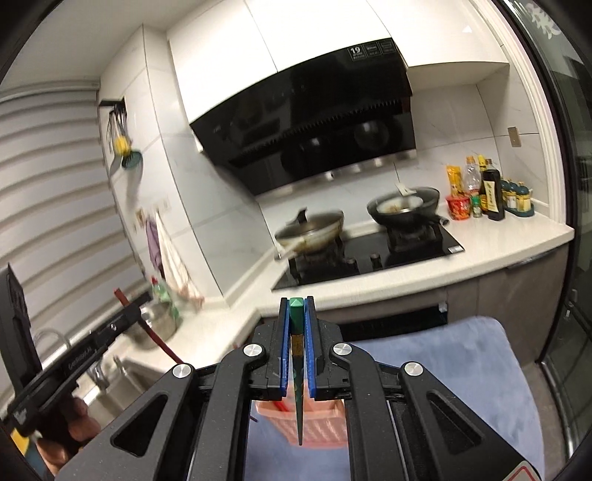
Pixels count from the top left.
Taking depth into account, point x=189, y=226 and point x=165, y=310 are 0.352 m apart.
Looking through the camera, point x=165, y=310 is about 0.789 m away.
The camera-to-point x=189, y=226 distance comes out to 0.801 m.
